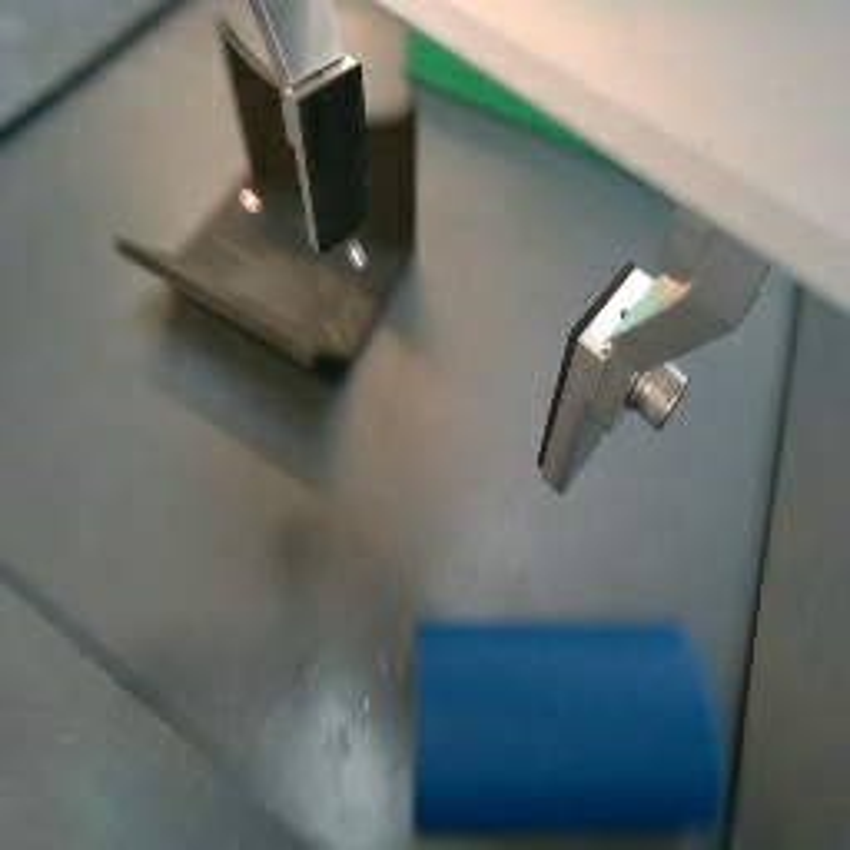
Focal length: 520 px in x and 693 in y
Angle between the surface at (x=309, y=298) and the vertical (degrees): 89 degrees
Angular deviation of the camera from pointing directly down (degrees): 34 degrees
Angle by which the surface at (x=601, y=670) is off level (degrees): 13 degrees
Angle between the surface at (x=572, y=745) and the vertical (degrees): 76 degrees
